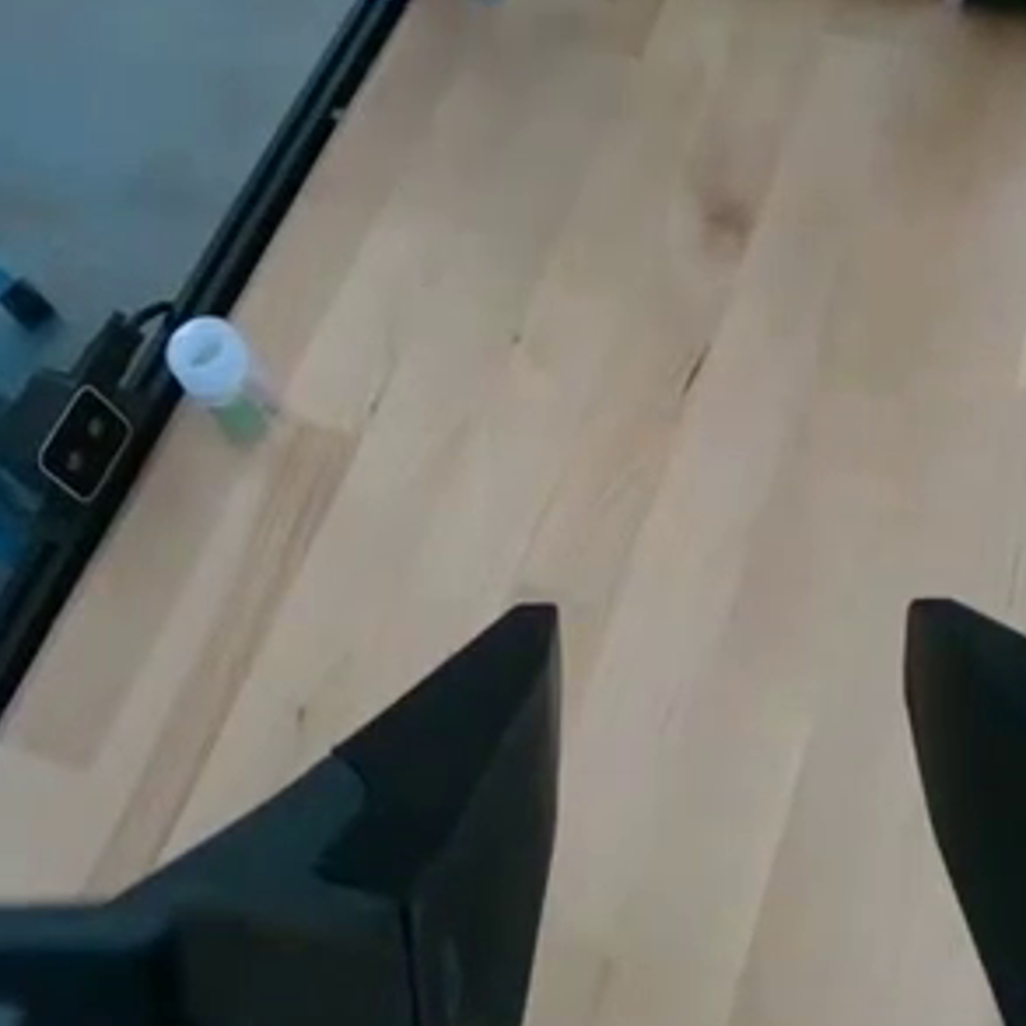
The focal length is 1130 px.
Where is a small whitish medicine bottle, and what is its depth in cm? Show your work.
Pixel: (211, 362)
Endpoints: (178, 329), (267, 418)
Size in pixels = √((267 - 178)² + (418 - 329)²) = 126 px
Real size ≈ 5.7 cm
Distance from the camera = focal length · real size / size in pixels = 1130 · 5.7 / 126 = 51.1 cm
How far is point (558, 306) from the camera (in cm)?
56.7
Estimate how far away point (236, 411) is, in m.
0.518
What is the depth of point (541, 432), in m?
0.537
